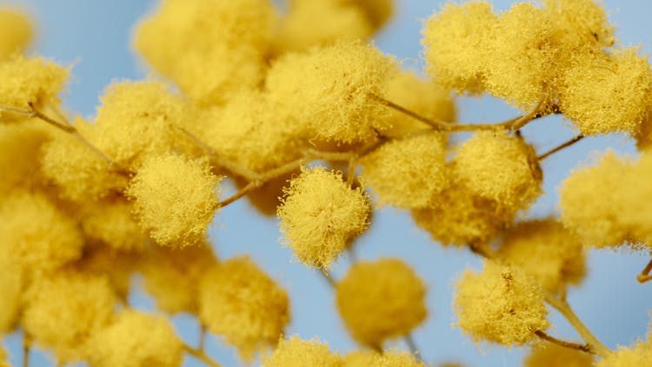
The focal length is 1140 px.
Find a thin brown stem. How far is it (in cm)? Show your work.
Location: (465, 126)
Opposite edges: (371, 96), (542, 116)
Apparent span = √((542 - 371)² + (116 - 96)²) = 172 px
Actual span ≈ 1.5 cm
Depth = focal length · actual span / apparent span = 1140 · 1.5 / 172 = 9.9 cm
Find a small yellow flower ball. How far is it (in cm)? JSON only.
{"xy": [322, 216], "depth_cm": 9.1}
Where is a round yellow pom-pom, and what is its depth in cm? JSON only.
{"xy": [333, 90], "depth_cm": 9.3}
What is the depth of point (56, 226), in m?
0.105
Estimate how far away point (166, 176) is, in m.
0.096
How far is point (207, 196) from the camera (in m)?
0.095
